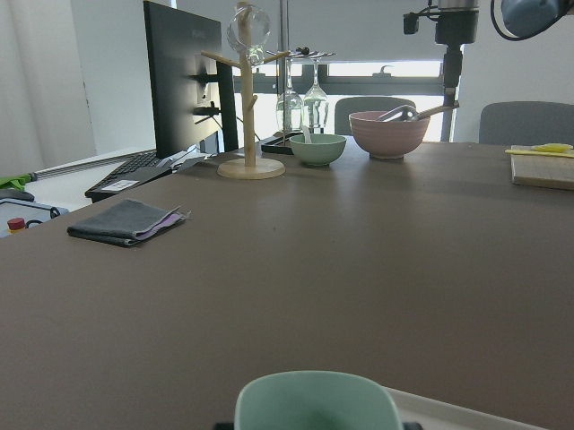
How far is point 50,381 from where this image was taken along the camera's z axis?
1.076 feet

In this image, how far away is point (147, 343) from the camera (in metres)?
0.371

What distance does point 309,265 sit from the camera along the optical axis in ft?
1.657

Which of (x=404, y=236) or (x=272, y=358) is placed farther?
(x=404, y=236)

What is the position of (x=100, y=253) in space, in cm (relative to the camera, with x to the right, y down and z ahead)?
(-24.5, 4.8, 54.4)

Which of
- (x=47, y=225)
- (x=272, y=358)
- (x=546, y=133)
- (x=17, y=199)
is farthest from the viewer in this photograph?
(x=546, y=133)

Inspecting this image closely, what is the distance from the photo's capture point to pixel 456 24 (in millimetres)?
699

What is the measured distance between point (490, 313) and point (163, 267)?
363mm

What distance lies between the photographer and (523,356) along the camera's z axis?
1.132ft

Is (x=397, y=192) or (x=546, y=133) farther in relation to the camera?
(x=546, y=133)

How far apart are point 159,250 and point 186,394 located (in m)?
0.270

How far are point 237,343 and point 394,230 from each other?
12.58 inches

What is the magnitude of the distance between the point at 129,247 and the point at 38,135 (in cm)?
229.1

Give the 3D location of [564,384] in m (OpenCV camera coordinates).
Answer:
(0.210, 0.127, 0.315)

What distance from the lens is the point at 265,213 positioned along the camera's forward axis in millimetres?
674

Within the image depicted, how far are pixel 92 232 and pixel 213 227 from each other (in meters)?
0.167

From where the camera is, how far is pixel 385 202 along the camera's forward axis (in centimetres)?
72.1

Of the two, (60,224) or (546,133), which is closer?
(60,224)

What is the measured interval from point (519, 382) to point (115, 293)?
1.283 ft

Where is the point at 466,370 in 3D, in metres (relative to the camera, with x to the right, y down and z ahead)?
(0.143, 0.122, 0.332)

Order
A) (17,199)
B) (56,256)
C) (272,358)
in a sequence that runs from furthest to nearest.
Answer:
(17,199)
(56,256)
(272,358)

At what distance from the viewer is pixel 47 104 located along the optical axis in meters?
2.306

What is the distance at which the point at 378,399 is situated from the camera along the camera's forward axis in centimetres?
16.1
